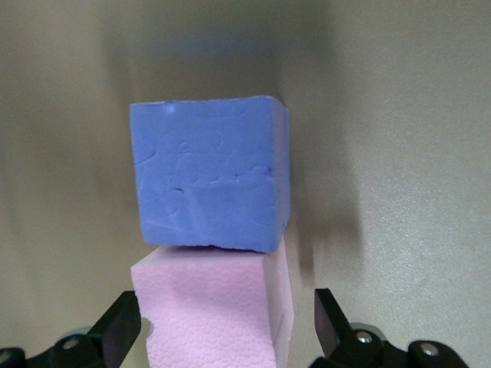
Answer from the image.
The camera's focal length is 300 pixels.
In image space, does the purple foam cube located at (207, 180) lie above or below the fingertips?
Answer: above
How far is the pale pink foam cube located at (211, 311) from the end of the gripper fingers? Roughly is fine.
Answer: 4 cm
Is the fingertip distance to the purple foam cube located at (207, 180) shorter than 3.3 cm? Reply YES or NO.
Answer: NO
